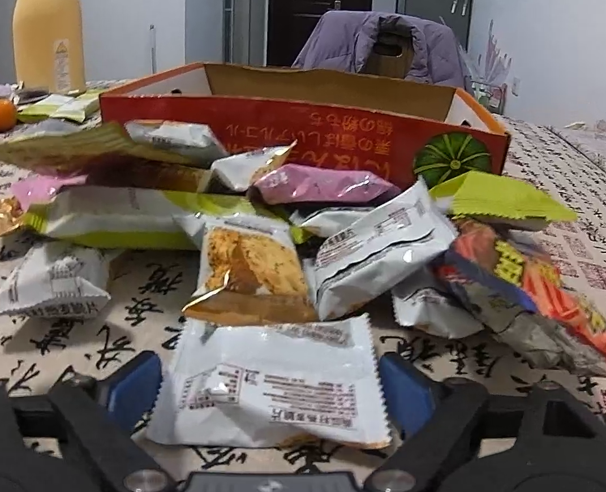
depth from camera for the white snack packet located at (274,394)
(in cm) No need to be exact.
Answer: 14 centimeters
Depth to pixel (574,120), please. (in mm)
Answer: 1182 millimeters
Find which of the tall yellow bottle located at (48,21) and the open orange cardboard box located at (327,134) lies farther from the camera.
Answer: the tall yellow bottle
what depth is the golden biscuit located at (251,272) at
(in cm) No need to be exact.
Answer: 17 centimeters
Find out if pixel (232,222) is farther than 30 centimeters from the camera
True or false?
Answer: false
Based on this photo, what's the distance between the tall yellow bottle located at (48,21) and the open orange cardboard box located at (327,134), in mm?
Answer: 622 millimeters
